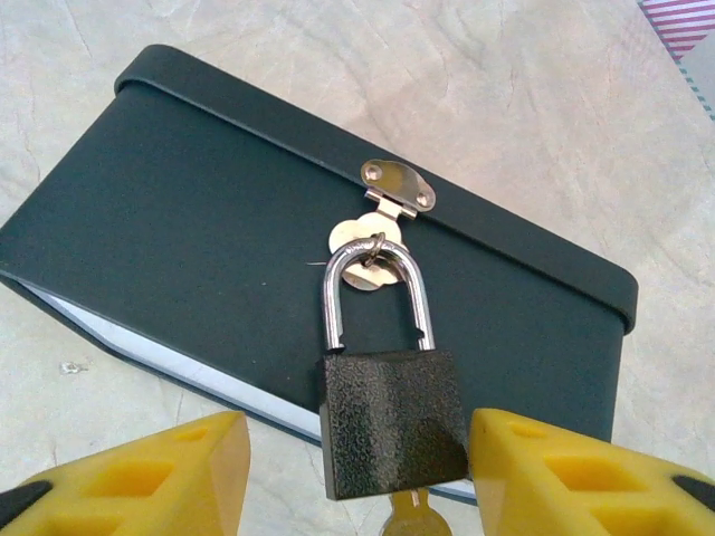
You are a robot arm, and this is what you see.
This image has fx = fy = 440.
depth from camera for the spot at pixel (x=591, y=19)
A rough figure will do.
Close to 43 cm.
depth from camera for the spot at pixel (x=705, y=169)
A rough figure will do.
Close to 38 cm.
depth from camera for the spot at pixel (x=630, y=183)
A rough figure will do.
Close to 35 cm.
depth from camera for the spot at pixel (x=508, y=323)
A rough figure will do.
Close to 12 cm.
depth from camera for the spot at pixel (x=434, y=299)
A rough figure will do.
Close to 12 cm.
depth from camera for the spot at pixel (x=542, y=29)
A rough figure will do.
Close to 40 cm.
